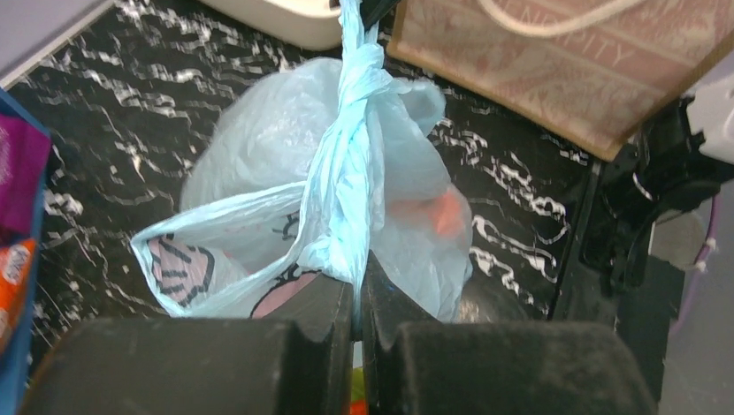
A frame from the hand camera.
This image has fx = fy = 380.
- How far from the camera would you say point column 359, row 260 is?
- Along the camera's viewing axis, point column 359, row 260 is 111 mm out.
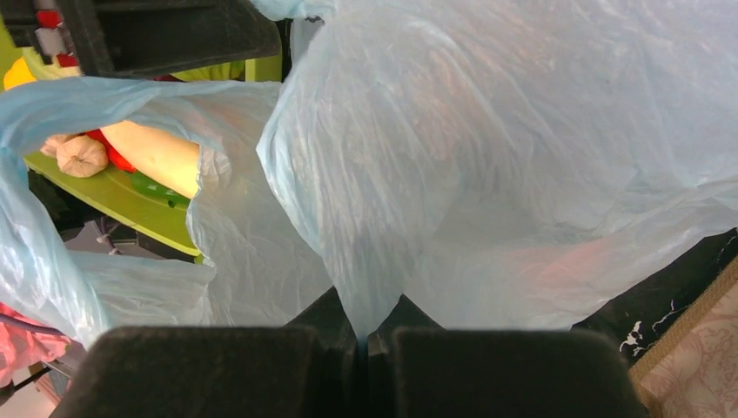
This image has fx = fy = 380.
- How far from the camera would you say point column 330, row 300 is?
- Along the camera's viewing axis, point column 330, row 300 is 96 mm out.
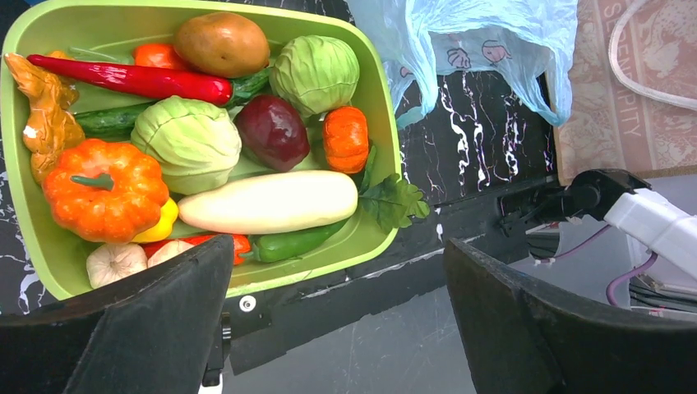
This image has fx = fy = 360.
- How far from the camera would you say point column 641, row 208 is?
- Along the camera's viewing axis, point column 641, row 208 is 463 mm out.
